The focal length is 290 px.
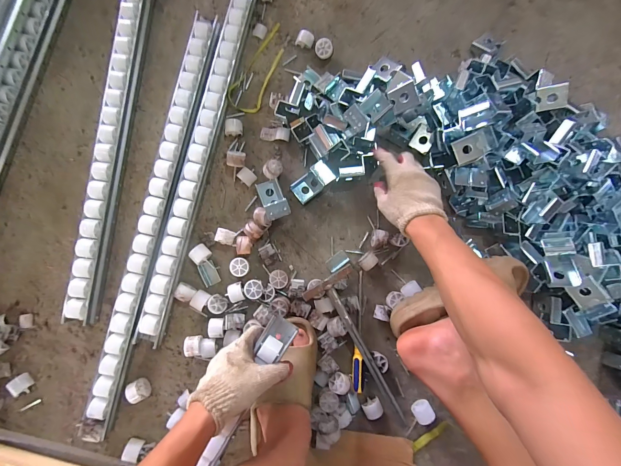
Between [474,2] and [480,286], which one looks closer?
[480,286]

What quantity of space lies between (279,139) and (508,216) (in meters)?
0.477

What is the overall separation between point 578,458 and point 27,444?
2.668 ft

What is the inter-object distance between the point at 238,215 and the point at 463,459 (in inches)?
24.55

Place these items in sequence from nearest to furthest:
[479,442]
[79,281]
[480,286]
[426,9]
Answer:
[480,286]
[479,442]
[79,281]
[426,9]

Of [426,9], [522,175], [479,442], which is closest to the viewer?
[479,442]

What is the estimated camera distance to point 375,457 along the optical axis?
533 millimetres

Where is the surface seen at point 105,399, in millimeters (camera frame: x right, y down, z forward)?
(-354, 288, 505)

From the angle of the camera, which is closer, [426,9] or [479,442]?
[479,442]

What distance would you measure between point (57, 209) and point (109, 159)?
0.153 m

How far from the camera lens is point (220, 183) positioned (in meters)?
0.584

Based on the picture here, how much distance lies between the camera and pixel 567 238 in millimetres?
516

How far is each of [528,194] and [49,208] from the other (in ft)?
3.041

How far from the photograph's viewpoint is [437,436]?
0.537 meters

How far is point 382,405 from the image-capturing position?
1.784ft

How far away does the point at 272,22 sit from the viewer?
61.9cm

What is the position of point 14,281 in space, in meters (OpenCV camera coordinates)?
(-0.558, 0.091, 0.550)

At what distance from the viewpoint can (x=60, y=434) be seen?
0.528 meters

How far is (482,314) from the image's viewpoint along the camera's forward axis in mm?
321

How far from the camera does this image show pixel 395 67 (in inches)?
22.34

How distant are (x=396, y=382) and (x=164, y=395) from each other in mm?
436

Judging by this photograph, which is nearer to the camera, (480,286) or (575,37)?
(480,286)

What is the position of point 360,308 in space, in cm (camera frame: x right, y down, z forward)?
(9.5, 14.5, 56.0)
